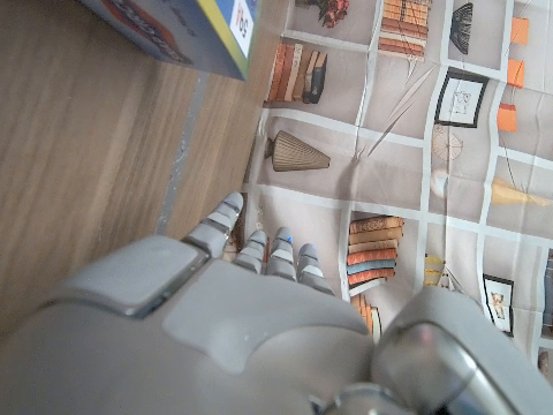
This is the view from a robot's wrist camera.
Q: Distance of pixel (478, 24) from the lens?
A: I'd say 53.0 cm.
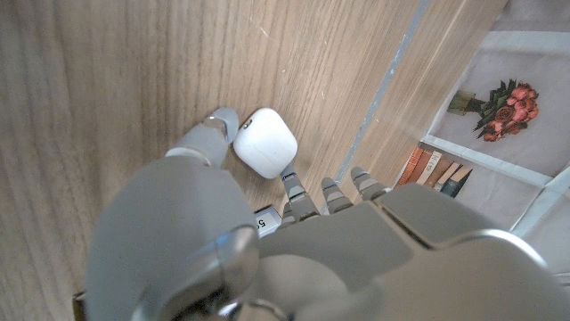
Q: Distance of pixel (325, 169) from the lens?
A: I'd say 26.7 cm.
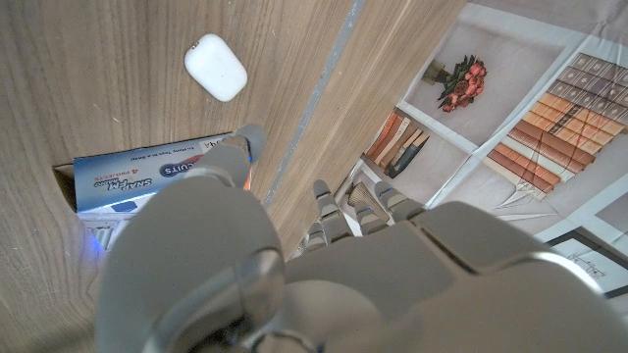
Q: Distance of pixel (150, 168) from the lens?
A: I'd say 22.6 cm.
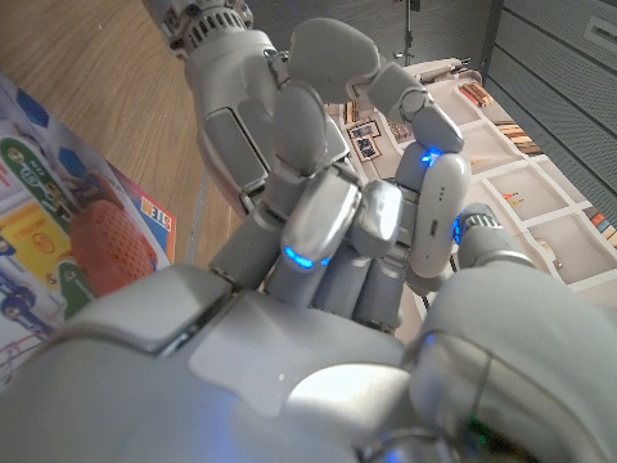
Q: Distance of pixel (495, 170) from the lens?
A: I'd say 74.0 cm.
